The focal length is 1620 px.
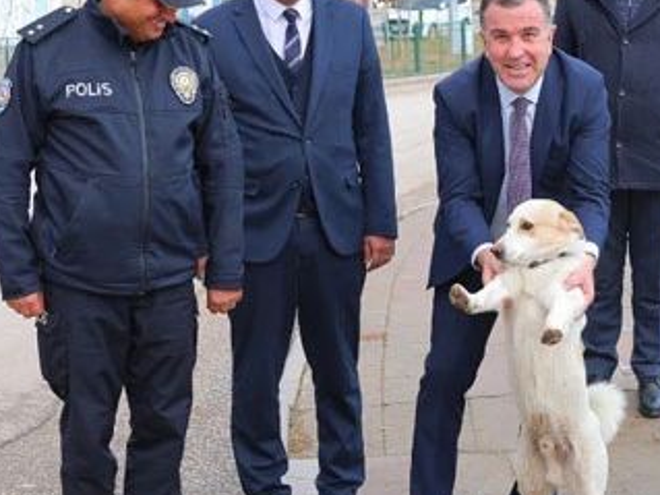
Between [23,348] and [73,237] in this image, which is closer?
[73,237]

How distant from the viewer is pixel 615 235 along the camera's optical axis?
22.4ft

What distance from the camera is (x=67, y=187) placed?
16.2 feet

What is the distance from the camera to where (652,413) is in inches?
272

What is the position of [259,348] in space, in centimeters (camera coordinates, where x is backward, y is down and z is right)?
(-546, 34, -23)

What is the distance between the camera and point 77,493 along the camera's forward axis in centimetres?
514

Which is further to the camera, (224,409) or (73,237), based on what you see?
(224,409)

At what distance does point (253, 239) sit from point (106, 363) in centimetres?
64

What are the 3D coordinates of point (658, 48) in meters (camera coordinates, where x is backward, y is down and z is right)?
(-6.67, -0.83, 1.38)

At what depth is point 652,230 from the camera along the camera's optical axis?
22.4ft

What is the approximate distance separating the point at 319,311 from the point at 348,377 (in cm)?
28

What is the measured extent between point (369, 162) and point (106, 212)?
102 cm

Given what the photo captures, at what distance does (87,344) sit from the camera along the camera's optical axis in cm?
501

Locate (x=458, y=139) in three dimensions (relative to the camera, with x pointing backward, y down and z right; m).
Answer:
(-5.22, -0.35, 0.42)

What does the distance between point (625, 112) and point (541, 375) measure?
6.95 ft

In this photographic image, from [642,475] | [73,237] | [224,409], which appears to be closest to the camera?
[73,237]

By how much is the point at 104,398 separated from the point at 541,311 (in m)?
1.38

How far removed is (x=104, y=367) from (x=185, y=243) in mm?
451

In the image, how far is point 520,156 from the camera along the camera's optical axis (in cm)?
518

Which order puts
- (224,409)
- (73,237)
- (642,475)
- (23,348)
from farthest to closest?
(23,348) → (224,409) → (642,475) → (73,237)

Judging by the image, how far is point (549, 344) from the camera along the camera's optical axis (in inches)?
188

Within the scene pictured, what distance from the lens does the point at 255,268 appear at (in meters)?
5.37

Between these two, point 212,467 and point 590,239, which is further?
point 212,467
